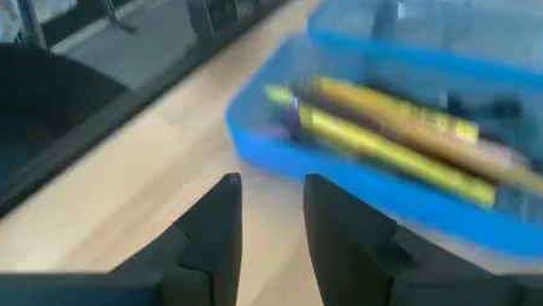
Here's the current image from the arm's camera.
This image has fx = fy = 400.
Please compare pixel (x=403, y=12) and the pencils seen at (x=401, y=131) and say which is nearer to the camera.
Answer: the pencils seen at (x=401, y=131)
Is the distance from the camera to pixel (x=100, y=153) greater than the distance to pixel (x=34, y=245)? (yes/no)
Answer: yes
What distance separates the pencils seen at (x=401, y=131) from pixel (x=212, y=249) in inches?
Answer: 9.4 inches
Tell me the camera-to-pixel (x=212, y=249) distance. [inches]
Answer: 2.6 inches
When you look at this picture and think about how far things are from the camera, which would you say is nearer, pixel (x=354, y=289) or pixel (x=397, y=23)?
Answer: pixel (x=354, y=289)
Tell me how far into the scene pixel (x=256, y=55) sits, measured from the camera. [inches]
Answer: 15.5 inches
